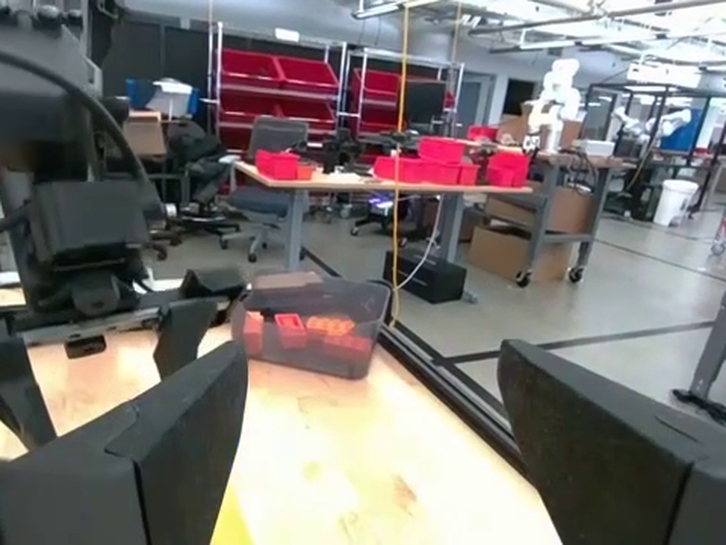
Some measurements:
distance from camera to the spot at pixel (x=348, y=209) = 475 centimeters
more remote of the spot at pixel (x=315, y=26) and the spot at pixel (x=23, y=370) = the spot at pixel (x=315, y=26)
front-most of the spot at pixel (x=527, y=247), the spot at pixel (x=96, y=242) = the spot at pixel (x=96, y=242)
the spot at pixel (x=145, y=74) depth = 347 centimeters
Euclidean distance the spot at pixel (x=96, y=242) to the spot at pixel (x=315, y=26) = 493 centimeters
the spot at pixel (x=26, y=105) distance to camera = 21 centimeters
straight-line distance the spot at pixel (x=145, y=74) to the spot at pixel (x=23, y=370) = 387 centimeters
